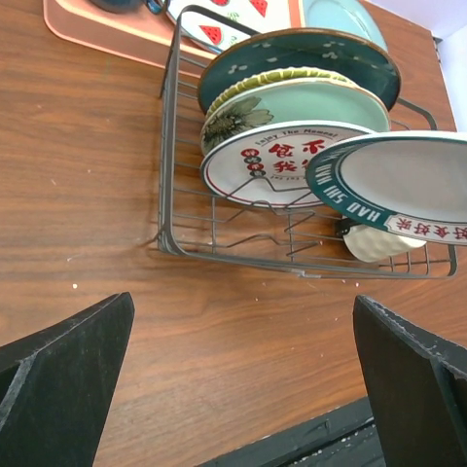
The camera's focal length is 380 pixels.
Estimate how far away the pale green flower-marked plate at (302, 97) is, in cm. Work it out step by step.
Actual size ≈ 15.9 cm
Opposite edges: (205, 122), (379, 99)
Size in the image = √((379 − 205)² + (122 − 99)²) = 176 px
Depth = focal length × actual size / size in the image = 380 × 15.9 / 176 = 34.3 cm
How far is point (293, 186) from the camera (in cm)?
46.1
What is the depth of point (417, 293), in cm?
63.2
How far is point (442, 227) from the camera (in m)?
0.35
